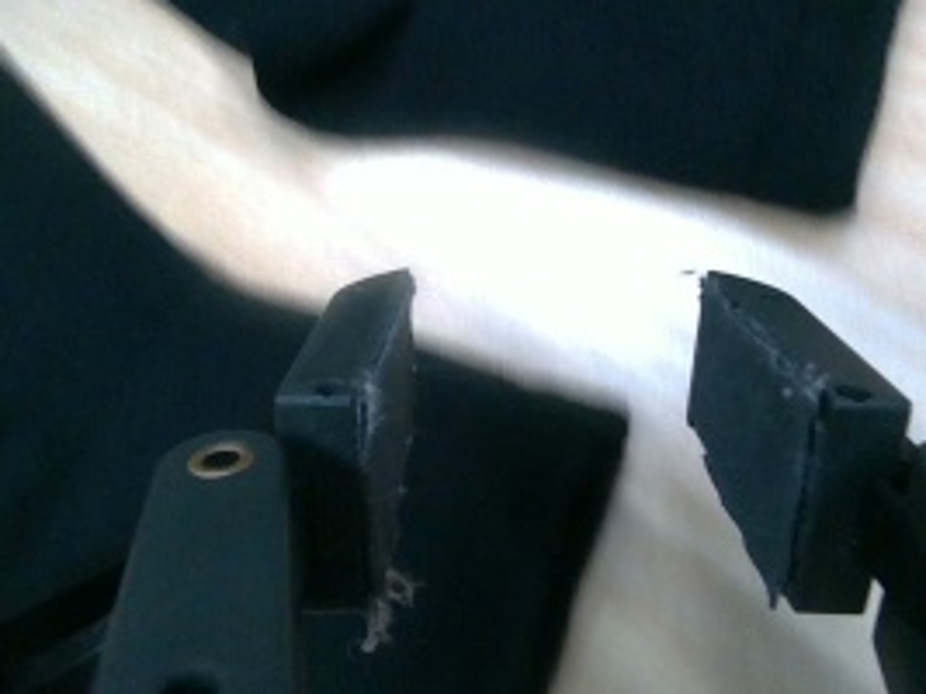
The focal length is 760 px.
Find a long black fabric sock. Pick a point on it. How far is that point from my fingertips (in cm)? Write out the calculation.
Where the fingertips would meet: pixel (540, 345), depth ≈ 11.2 cm
Long black fabric sock: pixel (653, 50), depth ≈ 16.8 cm
Forward = object depth - fingertip depth = 16.8 - 11.2 = 5.6 cm
Right of the fingertips ≈ 3.0 cm
Down from the fingertips ≈ -6.2 cm
Total distance = √(forward² + right² + down²) = √(5.6² + 3.0² + (-6.2)²) = 8.9 cm
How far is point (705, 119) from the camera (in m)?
0.158
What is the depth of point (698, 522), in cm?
12.8
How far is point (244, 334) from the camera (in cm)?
15.6
